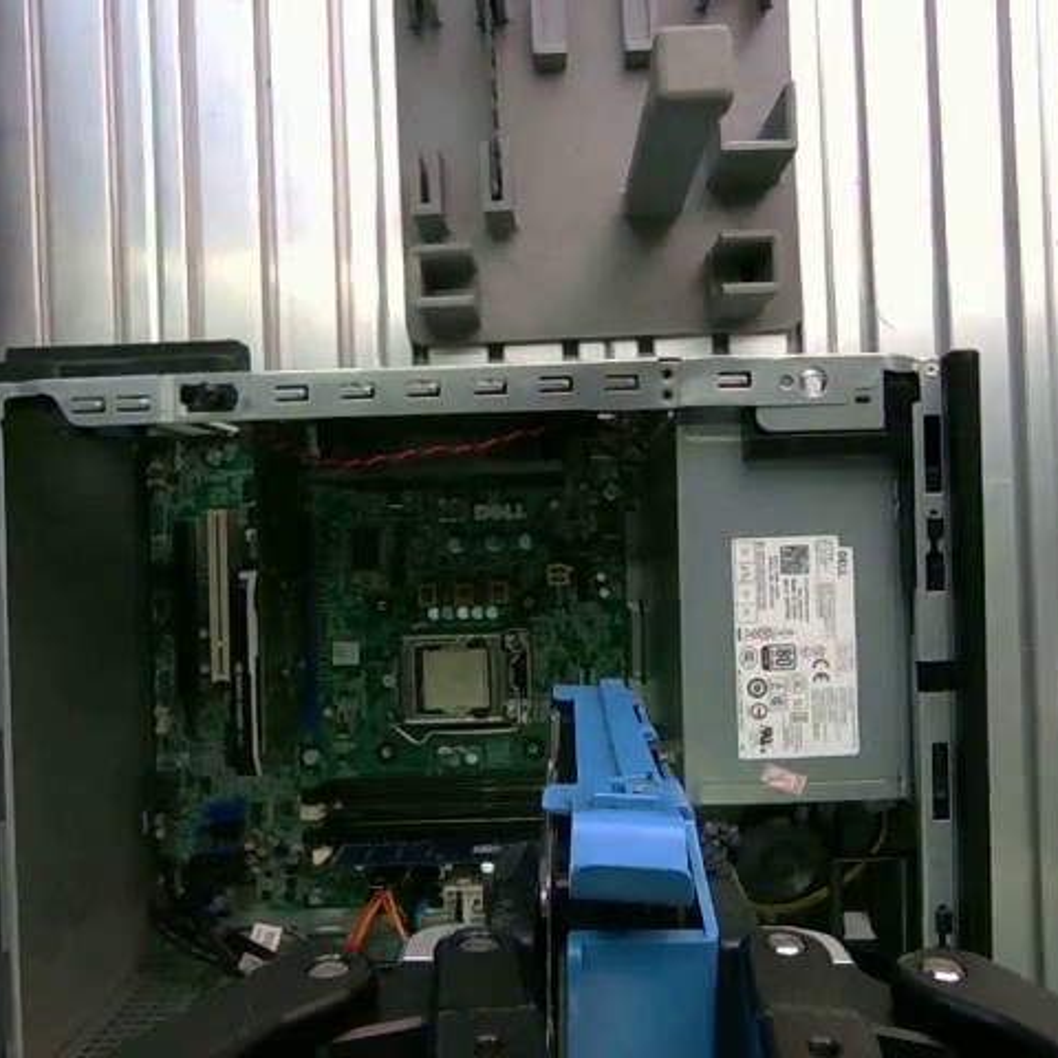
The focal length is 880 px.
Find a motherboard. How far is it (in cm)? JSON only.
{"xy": [373, 618], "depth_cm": 44.2}
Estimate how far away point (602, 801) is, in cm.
14.1
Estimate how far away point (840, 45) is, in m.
0.46
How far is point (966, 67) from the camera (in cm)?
46.2
